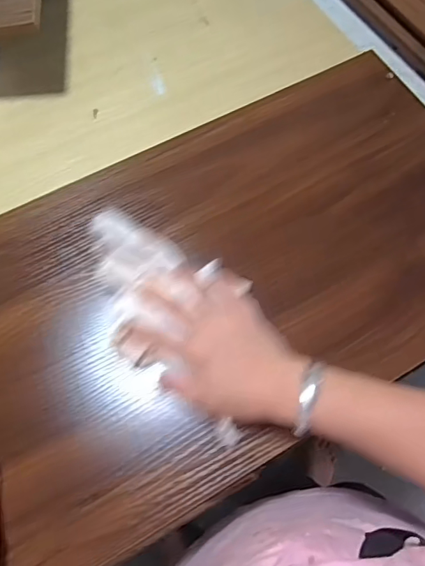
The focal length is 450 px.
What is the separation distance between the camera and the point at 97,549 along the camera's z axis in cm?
38.6

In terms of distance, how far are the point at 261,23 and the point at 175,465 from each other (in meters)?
0.652

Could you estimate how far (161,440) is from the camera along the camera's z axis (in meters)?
0.407

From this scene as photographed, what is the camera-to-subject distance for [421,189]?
0.501m

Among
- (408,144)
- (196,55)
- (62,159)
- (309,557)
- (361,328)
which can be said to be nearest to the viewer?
(309,557)

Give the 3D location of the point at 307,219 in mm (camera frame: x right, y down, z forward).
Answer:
(106, -71, 496)

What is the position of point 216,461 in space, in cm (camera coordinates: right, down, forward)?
(0.3, 15.7, 40.0)

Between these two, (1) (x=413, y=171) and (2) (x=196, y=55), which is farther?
(2) (x=196, y=55)

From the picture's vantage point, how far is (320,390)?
36.8 centimetres

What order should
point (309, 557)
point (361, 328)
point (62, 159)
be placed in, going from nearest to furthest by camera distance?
point (309, 557) < point (361, 328) < point (62, 159)

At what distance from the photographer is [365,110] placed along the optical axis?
0.542m

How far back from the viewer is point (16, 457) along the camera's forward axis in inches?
15.91

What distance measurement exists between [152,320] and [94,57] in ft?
1.491

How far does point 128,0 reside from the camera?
70.7 cm

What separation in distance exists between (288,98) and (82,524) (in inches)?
19.77

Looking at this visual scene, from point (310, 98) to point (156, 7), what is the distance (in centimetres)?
33.9

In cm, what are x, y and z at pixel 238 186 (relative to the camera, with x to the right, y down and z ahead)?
(3.0, -11.0, 50.3)

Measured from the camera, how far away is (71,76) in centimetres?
65.1

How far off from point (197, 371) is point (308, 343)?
0.136 m

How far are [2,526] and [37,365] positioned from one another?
0.133 metres

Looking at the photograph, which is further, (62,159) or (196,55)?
(196,55)

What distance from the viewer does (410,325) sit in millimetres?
460

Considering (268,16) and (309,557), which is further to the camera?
(268,16)
